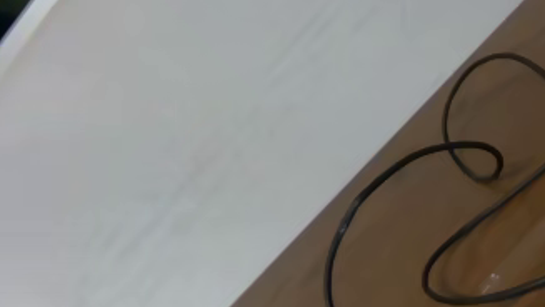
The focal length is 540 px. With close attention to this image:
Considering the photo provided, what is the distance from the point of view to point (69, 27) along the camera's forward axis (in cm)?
58.2

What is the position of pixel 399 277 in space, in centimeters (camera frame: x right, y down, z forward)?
(10.1, 9.9, 41.7)

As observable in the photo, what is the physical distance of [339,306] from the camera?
467 mm

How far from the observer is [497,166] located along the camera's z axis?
1.313 feet

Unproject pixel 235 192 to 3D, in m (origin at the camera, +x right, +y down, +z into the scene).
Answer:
(-0.039, 0.046, 0.638)

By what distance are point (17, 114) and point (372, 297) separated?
1.362ft

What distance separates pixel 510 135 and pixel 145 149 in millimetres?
386

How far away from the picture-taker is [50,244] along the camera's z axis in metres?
0.658

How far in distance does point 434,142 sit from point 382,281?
0.528ft

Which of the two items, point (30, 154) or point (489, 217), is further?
point (30, 154)

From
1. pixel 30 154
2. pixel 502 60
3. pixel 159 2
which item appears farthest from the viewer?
pixel 30 154

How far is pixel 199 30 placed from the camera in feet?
1.901

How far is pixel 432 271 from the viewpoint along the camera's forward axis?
1.270 ft

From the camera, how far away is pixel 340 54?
58.6cm

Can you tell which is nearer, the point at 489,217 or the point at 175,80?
the point at 489,217

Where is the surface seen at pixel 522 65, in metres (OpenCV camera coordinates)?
(0.231, -0.082, 0.474)

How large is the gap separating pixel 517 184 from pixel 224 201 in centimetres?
35.8

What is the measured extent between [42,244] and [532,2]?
604 mm

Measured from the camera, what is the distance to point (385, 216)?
504mm

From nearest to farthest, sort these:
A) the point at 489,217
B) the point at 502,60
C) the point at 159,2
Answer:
1. the point at 489,217
2. the point at 502,60
3. the point at 159,2

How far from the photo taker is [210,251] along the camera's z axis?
663mm

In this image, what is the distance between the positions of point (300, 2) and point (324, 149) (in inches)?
6.37

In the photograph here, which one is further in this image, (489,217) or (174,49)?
(174,49)
